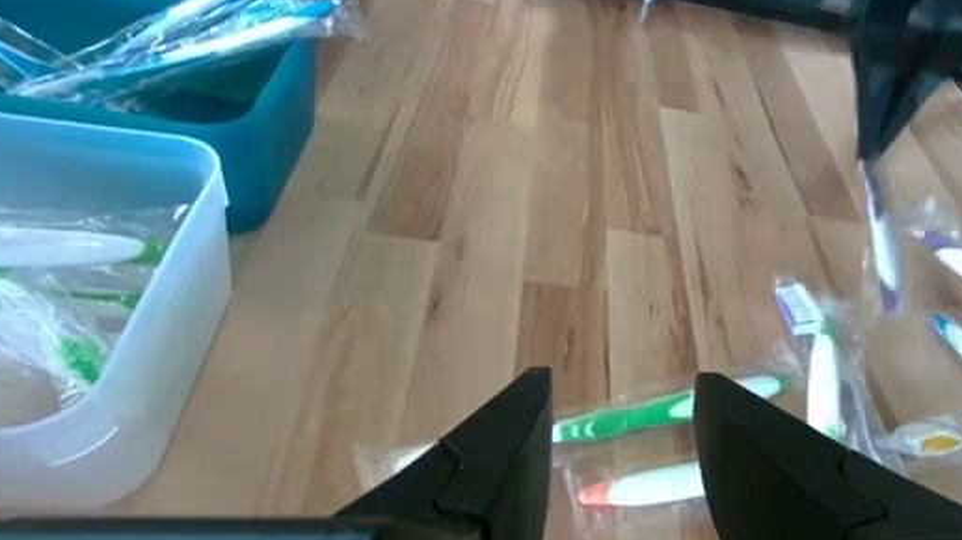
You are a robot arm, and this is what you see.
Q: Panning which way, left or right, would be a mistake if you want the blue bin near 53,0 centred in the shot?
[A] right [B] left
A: [A] right
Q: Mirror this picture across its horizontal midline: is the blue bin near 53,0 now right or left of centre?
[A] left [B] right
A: [A] left
